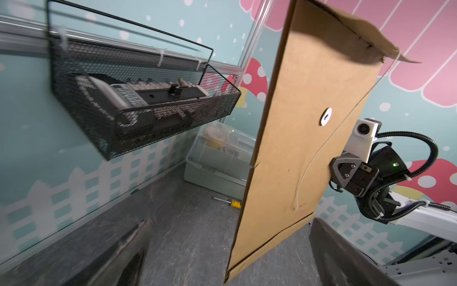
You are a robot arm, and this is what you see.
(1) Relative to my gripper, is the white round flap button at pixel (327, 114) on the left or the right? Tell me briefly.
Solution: Right for the white round flap button at pixel (327, 114).
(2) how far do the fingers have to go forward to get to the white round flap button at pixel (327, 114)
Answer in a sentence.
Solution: It's 138mm.
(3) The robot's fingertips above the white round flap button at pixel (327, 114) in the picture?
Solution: No.
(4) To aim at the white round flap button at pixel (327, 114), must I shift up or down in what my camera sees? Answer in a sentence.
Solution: It has to go up to point at the white round flap button at pixel (327, 114).
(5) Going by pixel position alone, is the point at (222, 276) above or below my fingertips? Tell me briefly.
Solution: In the photo, the point at (222, 276) is below the fingertips.
